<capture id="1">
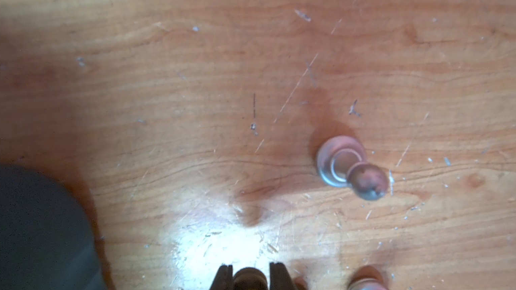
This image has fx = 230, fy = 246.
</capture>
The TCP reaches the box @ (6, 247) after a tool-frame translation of 0.087 metres left, 0.023 metres up and 0.007 metres back.
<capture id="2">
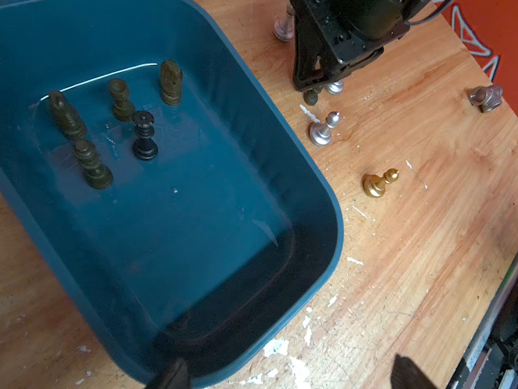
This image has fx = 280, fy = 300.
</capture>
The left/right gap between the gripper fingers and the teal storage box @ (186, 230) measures 0.080 metres left.
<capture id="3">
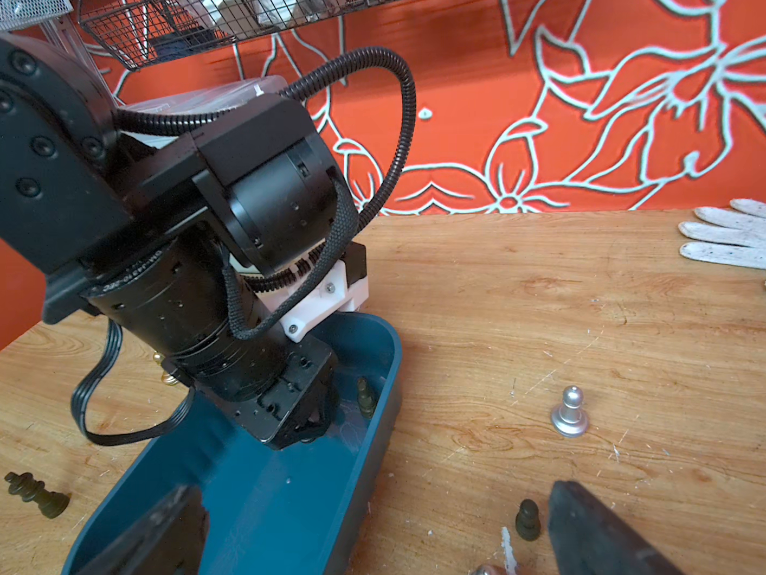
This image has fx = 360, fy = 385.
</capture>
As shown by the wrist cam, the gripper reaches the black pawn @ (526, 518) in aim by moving down.
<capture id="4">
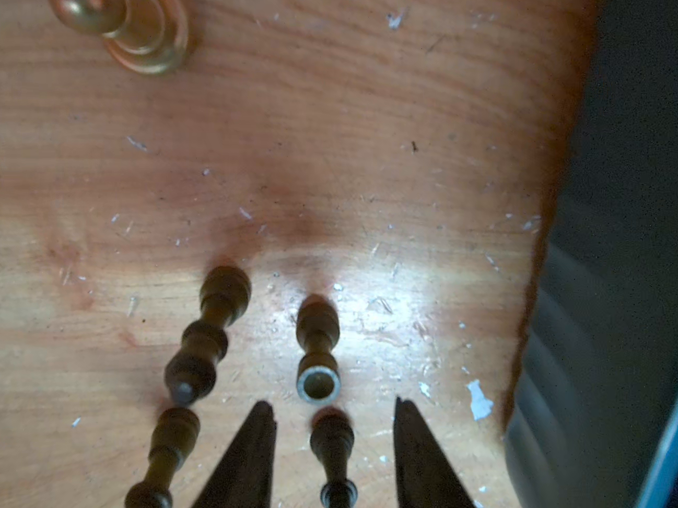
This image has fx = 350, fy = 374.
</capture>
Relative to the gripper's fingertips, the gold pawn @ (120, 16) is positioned 0.045 metres left, 0.090 metres up and 0.025 metres forward.
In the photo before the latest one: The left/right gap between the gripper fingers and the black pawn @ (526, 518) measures 0.092 metres right.
